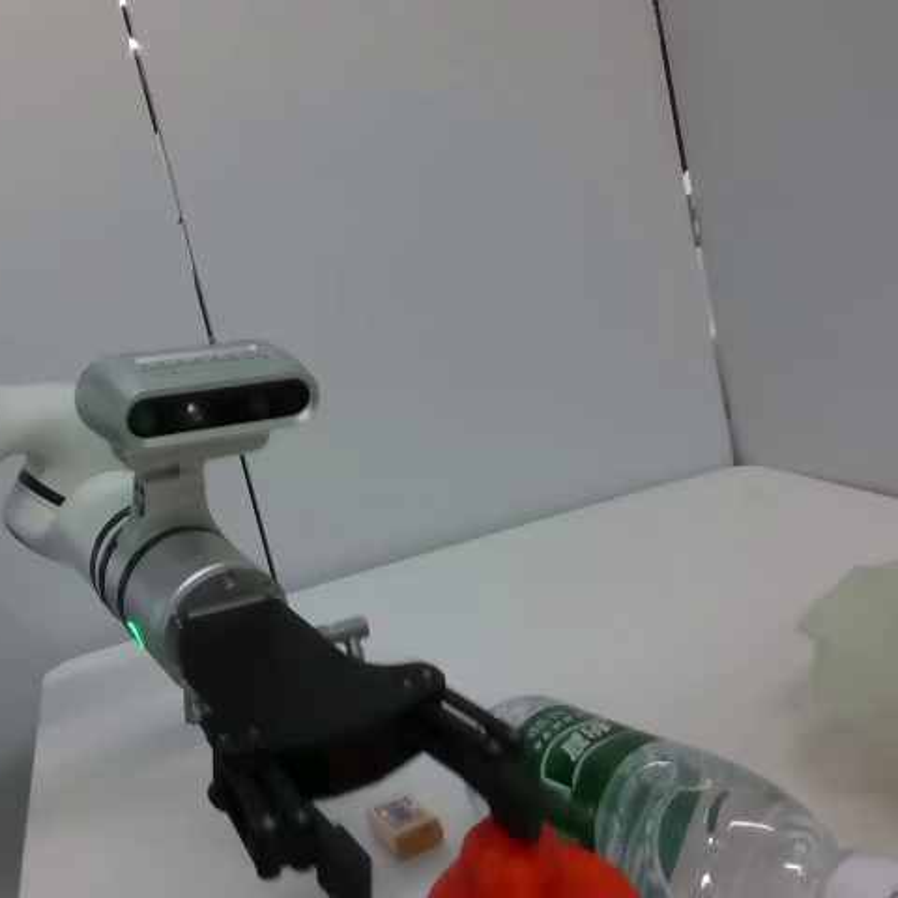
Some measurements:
Operator: If this photo were rotated 90 degrees clockwise, would the bottle at pixel (687, 822) end up nearer the top or bottom?
A. bottom
B. top
Robot: A
Operator: Suppose someone mistakenly exchanged the positions of the bottle at pixel (687, 822) and the tan eraser. Would the bottle at pixel (687, 822) end up on the left or right of the tan eraser from this camera's view?
A. right
B. left
Robot: B
